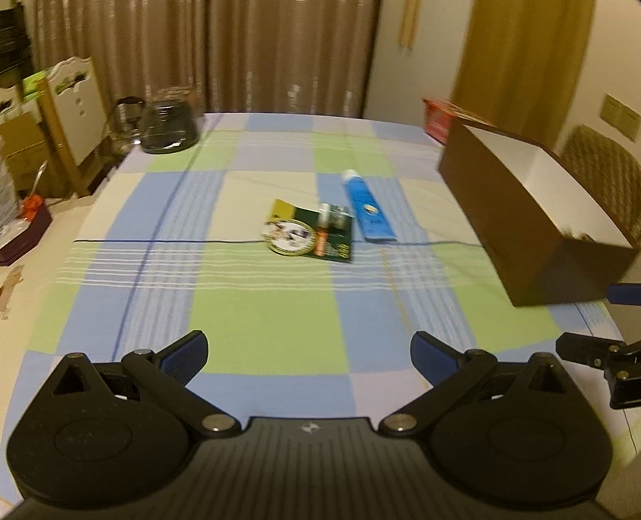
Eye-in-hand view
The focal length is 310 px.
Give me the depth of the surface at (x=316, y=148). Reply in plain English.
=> About 0.550 m.
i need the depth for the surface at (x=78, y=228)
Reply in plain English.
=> Looks like 0.700 m.
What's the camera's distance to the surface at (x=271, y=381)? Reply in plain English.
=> 0.241 m.
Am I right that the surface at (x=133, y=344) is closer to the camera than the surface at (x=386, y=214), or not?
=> Yes.
